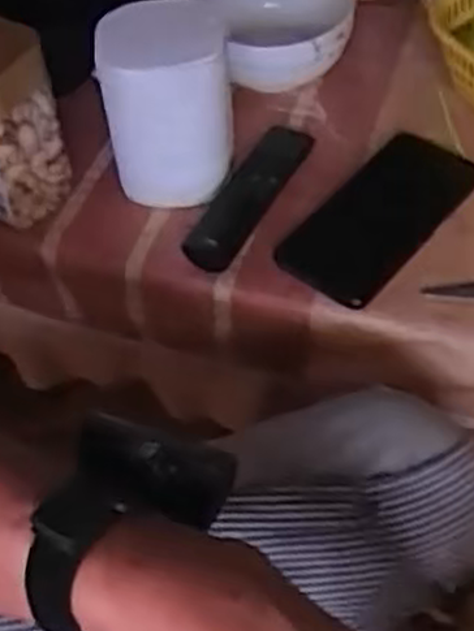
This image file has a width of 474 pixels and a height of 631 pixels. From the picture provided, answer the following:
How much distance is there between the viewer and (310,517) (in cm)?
48.9

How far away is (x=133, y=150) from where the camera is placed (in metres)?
0.65

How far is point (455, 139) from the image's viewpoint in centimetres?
72.7

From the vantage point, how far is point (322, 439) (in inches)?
20.07

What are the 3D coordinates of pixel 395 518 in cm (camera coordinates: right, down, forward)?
(8.1, 10.3, 49.3)

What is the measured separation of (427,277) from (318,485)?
0.20m

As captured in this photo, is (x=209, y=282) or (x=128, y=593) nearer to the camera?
(x=128, y=593)

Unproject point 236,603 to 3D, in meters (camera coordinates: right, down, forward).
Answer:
(0.000, 0.102, 0.348)

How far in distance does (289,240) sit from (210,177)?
7.1 centimetres

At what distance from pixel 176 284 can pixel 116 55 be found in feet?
0.53

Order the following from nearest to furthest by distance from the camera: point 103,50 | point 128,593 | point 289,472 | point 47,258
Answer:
point 128,593, point 289,472, point 103,50, point 47,258

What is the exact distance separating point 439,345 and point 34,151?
30.8 centimetres

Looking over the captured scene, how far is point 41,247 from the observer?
2.208 ft

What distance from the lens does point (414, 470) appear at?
1.638 ft

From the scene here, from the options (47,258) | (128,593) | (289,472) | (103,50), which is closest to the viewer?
(128,593)

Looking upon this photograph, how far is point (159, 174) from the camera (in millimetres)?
659

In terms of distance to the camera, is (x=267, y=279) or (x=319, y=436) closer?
(x=319, y=436)

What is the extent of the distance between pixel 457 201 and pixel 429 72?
16.6 cm

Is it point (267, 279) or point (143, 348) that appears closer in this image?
point (267, 279)

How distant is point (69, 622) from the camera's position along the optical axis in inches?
14.51

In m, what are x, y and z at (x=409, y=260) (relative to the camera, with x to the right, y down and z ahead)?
(0.117, -0.037, 0.631)

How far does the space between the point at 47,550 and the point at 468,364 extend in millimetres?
346

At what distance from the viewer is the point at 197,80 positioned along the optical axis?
586 mm
